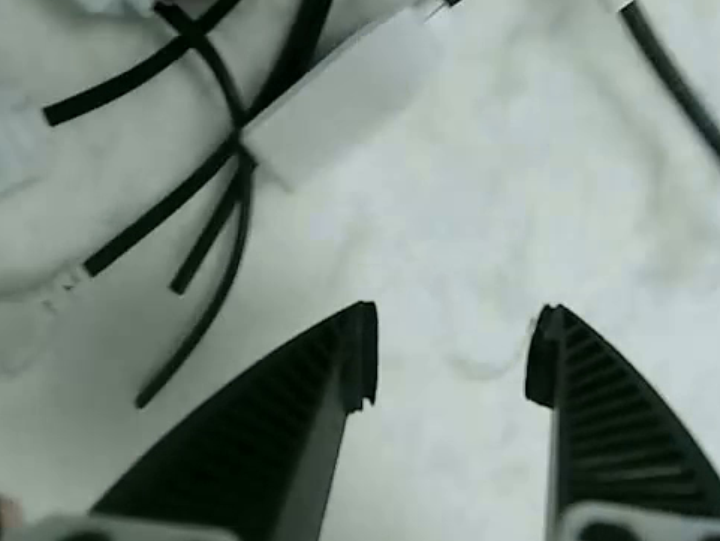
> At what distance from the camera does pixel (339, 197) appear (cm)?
approximately 18.8 centimeters
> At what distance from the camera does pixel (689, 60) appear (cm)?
approximately 16.6 centimeters
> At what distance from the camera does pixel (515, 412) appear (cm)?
approximately 19.8 centimeters
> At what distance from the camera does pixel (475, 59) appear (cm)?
approximately 17.3 centimeters
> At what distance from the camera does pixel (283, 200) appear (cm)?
approximately 19.0 centimeters
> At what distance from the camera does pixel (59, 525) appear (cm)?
approximately 8.0 centimeters
